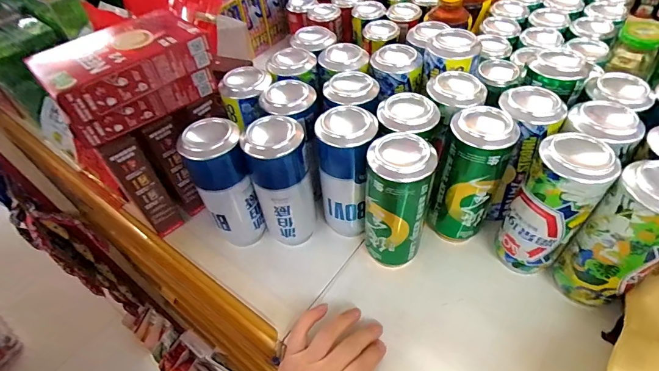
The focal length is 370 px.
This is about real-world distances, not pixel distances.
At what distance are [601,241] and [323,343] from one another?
0.273 meters

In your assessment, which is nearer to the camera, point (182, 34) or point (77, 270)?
point (182, 34)

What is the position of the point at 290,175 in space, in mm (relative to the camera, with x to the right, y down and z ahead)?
(-42, -11, 388)

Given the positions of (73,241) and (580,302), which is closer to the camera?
(580,302)

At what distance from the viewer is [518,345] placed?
373 millimetres

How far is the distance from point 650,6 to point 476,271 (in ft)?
4.412

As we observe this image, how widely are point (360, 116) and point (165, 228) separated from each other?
0.309m

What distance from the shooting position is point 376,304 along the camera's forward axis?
1.351ft

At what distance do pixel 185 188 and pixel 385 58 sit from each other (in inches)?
12.22

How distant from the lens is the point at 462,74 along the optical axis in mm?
406

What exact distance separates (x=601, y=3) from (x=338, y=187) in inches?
19.11

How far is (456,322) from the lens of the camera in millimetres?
395

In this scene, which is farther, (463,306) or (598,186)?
(463,306)

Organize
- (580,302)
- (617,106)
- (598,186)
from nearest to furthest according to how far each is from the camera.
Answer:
(598,186), (617,106), (580,302)

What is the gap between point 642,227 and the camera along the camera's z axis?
294mm

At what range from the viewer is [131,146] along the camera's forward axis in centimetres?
40.7

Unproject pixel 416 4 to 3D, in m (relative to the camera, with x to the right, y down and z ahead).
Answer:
(0.141, -0.293, 0.594)

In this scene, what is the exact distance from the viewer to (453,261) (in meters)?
0.435

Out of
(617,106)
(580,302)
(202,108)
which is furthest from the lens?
(202,108)

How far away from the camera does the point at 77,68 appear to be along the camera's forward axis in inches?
13.98

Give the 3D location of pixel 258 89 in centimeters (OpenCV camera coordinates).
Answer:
(-8.4, -11.4, 43.5)

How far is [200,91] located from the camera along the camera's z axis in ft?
1.415

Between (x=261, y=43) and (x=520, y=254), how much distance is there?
2.212 feet
